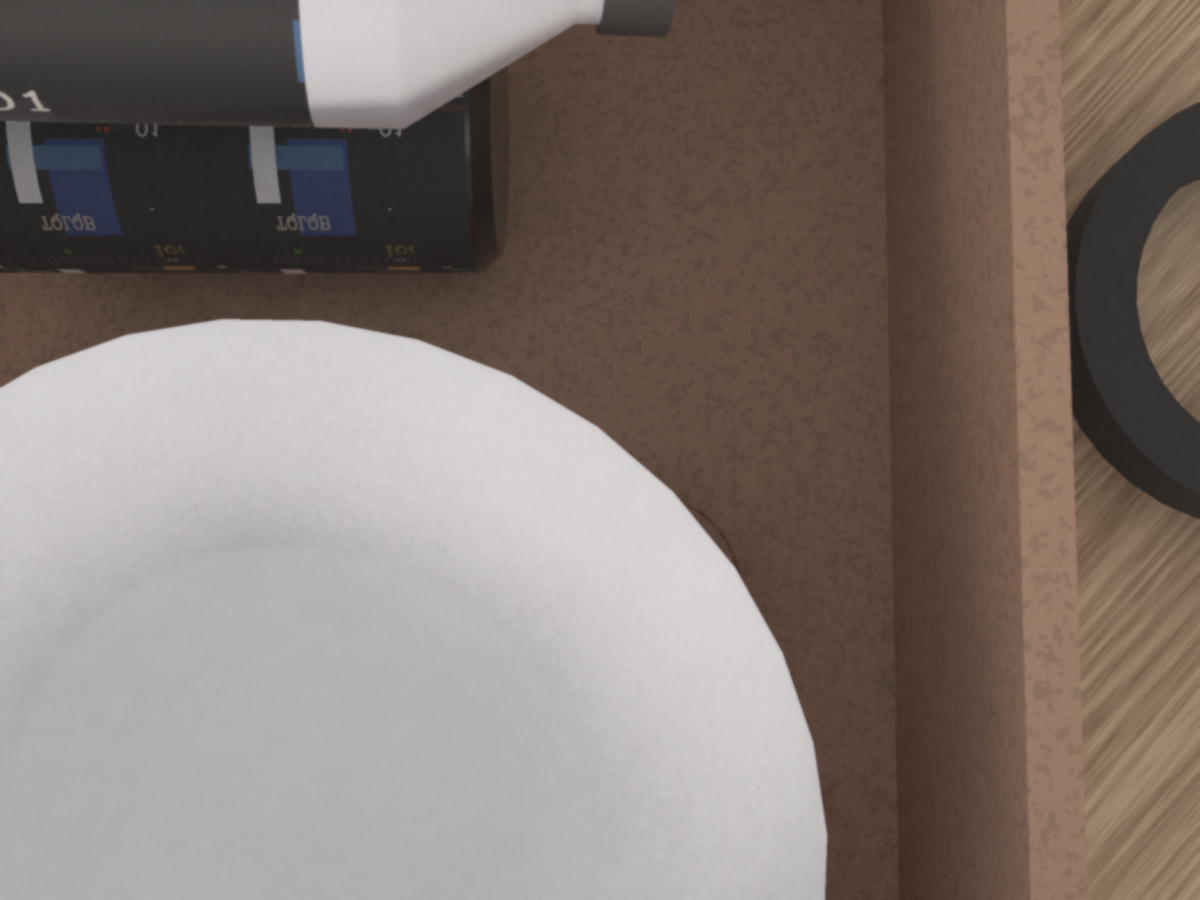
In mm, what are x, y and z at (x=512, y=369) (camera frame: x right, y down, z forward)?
(-22, -20, 374)

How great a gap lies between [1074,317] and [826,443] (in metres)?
0.07

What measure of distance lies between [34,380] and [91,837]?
87 mm

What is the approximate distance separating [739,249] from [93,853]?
0.666 feet

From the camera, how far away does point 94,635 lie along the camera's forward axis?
0.28 metres

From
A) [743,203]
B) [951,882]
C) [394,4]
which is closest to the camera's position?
[394,4]

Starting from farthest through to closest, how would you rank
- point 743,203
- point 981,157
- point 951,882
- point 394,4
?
point 743,203
point 951,882
point 981,157
point 394,4

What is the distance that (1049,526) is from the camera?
25.2cm

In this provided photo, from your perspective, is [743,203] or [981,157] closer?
[981,157]

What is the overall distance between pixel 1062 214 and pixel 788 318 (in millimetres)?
122

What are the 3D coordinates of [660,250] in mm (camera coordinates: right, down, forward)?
(15, -50, 377)

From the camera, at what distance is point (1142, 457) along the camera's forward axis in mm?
352

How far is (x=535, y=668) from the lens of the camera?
0.27 metres

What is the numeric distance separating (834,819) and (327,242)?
179 millimetres

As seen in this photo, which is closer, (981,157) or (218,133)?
(981,157)

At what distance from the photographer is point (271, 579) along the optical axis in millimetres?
272

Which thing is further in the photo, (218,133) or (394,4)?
(218,133)

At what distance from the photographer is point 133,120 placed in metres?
0.28

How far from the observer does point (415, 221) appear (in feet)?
1.07

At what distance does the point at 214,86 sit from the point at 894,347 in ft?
0.57

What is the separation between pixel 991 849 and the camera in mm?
271

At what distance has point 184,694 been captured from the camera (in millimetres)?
276

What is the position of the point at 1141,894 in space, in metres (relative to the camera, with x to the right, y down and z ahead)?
(0.129, 0.106, 0.362)
